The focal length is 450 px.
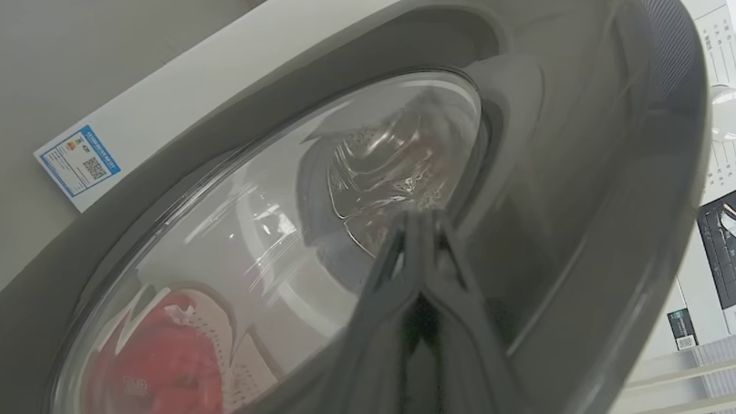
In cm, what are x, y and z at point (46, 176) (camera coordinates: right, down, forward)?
(-43.8, -4.3, 64.6)

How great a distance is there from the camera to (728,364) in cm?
134.5

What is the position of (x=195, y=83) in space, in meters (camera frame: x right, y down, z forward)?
(-0.190, -0.137, 0.500)

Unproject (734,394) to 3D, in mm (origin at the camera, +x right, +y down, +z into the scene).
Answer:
(1225, 639, 1418)

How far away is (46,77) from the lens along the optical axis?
67.6cm

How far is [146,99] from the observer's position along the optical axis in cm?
52.9

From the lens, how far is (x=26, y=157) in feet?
2.071

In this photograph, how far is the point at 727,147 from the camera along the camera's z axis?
1.278 feet

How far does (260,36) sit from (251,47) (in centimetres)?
1.7

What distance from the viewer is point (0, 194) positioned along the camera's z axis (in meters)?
0.594

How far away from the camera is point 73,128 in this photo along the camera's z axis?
0.580 m

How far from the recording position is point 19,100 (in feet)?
2.102

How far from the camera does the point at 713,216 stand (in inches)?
16.92
